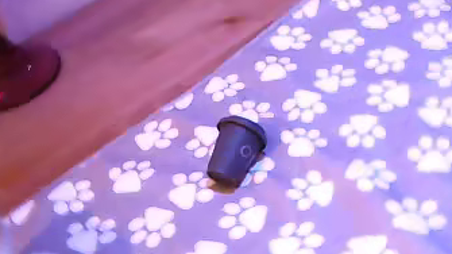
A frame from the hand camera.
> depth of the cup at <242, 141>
About 0.398 m
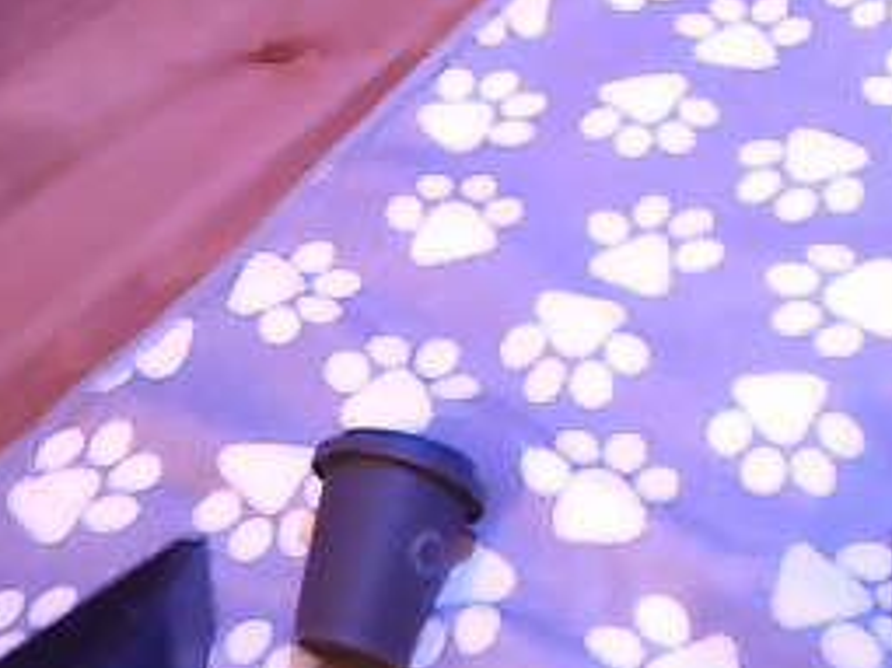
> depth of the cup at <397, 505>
About 0.301 m
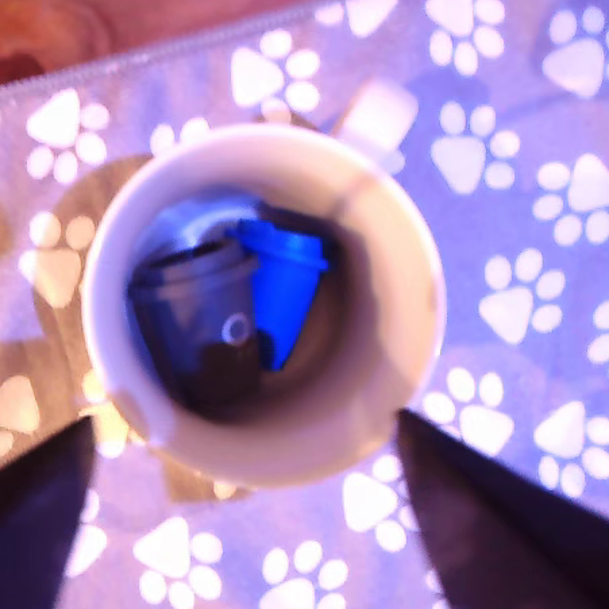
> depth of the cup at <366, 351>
About 0.163 m
